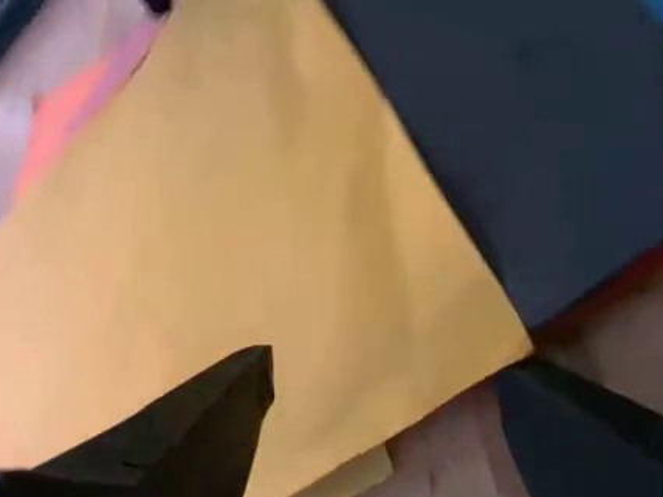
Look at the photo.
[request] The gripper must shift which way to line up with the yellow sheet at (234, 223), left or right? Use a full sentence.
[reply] Horizontally, the yellow sheet at (234, 223) is offset from the gripper to the left.
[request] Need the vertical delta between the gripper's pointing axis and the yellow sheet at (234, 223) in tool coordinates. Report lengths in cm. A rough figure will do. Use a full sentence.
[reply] In the wrist camera image, the vertical offset of the yellow sheet at (234, 223) from the gripper's pointing line is 2 cm up.
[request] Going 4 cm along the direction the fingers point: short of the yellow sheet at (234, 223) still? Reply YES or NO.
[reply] YES.
